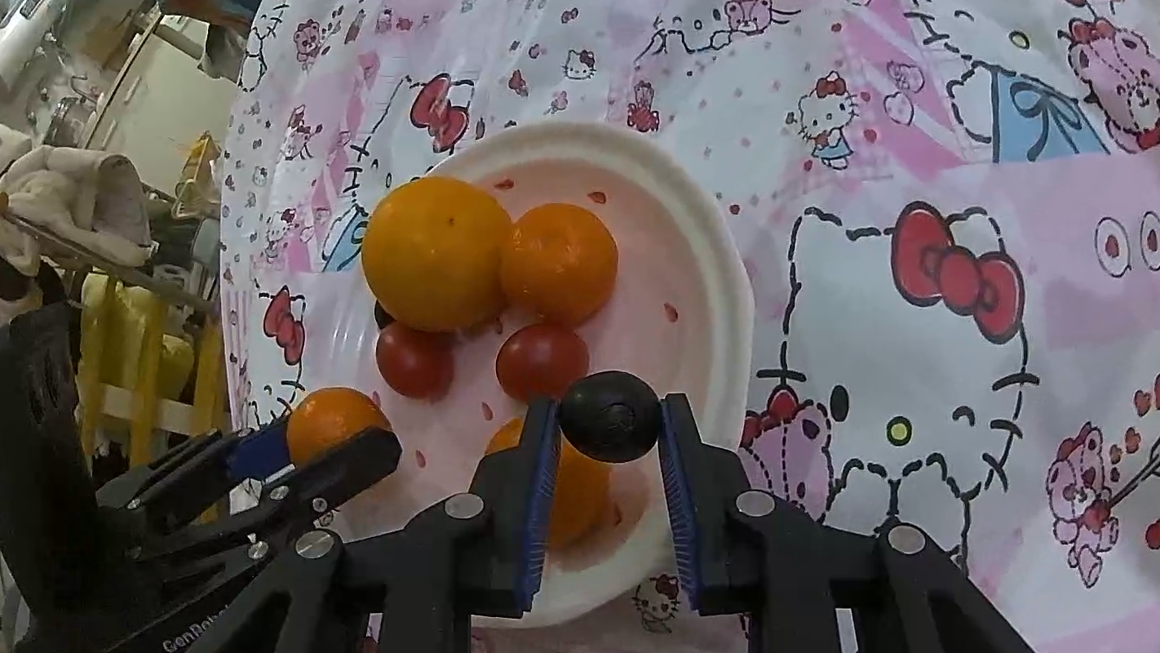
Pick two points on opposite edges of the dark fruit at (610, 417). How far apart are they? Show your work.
Real span ≈ 2.3 cm
Edges: (610, 370), (610, 463)
Span in pixels = 463 - 370 = 93 px
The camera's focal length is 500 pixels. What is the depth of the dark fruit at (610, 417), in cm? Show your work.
Depth = focal length · real span / span in pixels = 500 · 2.3 / 93 = 12.4 cm
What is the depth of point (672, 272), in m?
0.17
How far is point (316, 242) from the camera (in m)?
0.28
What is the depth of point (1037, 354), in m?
0.10
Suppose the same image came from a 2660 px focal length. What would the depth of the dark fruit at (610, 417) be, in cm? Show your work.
Depth = focal length · real span / span in pixels = 2660 · 2.3 / 93 = 65.8 cm
